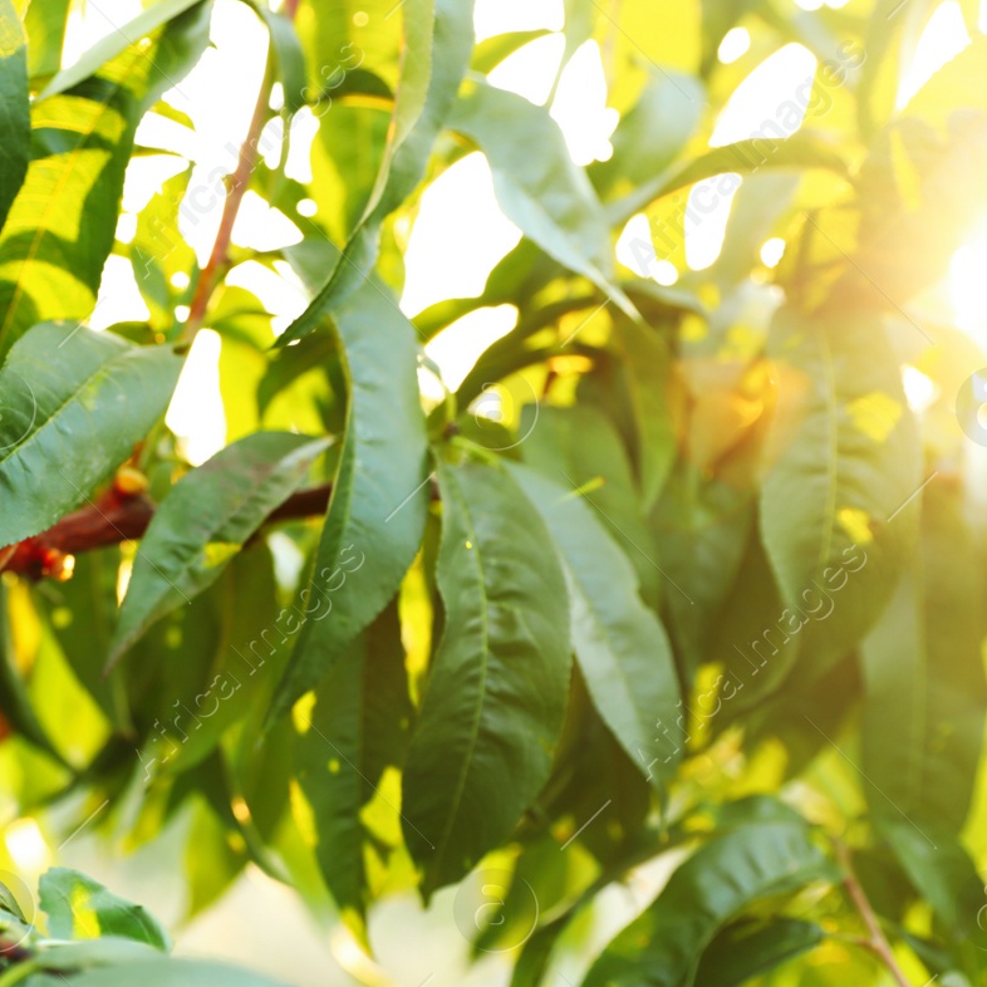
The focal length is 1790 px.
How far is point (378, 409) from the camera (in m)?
0.473
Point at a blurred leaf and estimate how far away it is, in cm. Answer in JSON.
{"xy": [485, 677], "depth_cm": 49.4}
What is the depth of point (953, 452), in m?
0.619
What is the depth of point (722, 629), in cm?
61.2
